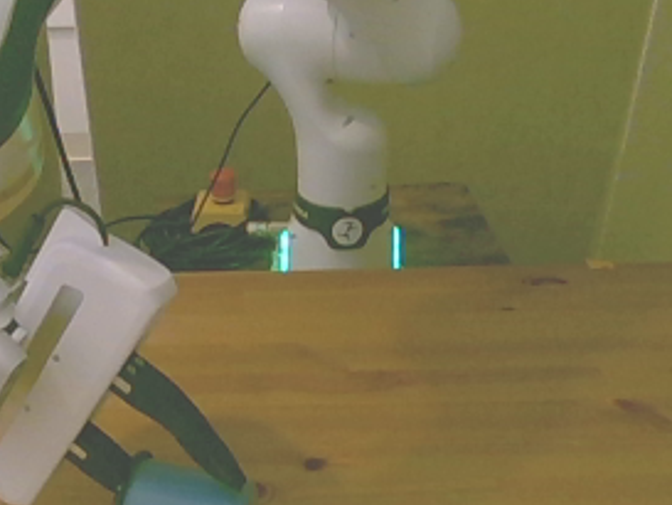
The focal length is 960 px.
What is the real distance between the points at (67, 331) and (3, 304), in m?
0.043
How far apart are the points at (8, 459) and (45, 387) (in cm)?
6.6
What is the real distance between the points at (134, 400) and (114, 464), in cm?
5.5
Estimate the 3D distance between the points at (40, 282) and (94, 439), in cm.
11.5
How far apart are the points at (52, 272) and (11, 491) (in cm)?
16.5
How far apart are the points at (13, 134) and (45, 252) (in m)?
0.069
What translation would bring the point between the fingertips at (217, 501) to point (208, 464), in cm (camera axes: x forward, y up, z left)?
-2.2, 2.6, 0.6
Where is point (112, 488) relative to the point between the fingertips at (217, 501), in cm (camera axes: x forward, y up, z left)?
1.2, 0.6, 6.7
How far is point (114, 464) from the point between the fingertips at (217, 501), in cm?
6.9
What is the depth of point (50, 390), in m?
0.589
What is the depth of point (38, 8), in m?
0.541
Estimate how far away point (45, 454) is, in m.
0.612
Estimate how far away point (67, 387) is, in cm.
58.4
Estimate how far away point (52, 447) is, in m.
0.607
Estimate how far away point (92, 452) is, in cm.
60.7
